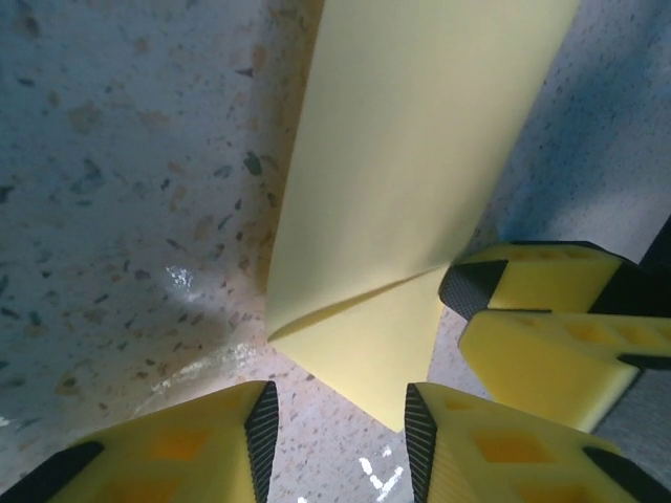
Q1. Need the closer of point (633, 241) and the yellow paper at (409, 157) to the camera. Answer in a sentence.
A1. It looks like the yellow paper at (409, 157) is nearer.

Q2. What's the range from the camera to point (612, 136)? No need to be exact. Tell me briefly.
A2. Depth: 0.20 m.

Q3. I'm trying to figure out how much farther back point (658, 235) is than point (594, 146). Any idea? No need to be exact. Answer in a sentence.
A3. Point (658, 235) is 0.32 m farther back.

